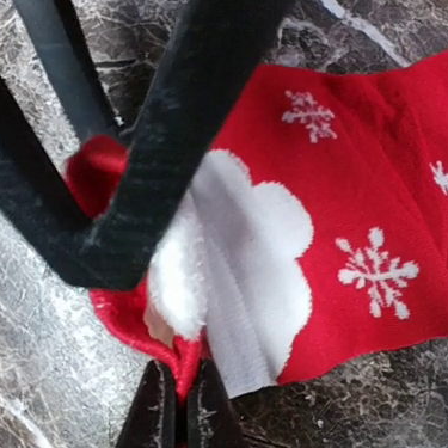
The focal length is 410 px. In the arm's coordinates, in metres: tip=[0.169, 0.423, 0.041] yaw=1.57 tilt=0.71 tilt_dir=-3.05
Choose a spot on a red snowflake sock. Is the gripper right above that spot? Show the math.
Red snowflake sock: pixel (379, 208)
Spot straight below the gripper: (190, 338)
Error right in the picture ≈ 0.051 m
Error up in the picture ≈ 0.036 m
Picture right, in the arm's axes = (cos(yaw), sin(yaw)) = (cos(1.57), sin(1.57)) = (0.001, 1.000)
Picture up, in the arm's axes = (-sin(yaw), cos(yaw)) = (-1.000, 0.001)
Move = error right × picture right + error up × picture up = 0.051 × (0.001, 1.000) + 0.036 × (-1.000, 0.001) = (-0.036, 0.051) m
New position = tip + move = (0.169, 0.423) + (-0.036, 0.051) = (0.133, 0.474) m
Length of the move = √((-0.036)² + 0.051²) = 0.062 m
Lined up (within 0.02 m)? 0.062 ≥ 0.02, so no
